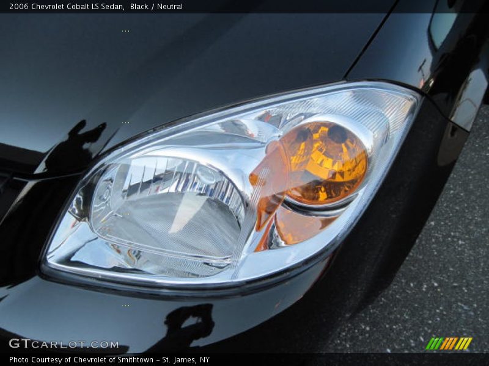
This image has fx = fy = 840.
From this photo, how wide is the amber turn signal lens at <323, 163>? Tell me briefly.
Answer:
The amber turn signal lens at <323, 163> is roughly 3.7 inches across.
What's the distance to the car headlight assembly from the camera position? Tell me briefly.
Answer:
Measured from the camera, the car headlight assembly is 36.6 inches away.
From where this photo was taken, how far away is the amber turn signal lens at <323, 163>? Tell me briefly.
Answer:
The amber turn signal lens at <323, 163> appears at a camera distance of 36.7 inches.
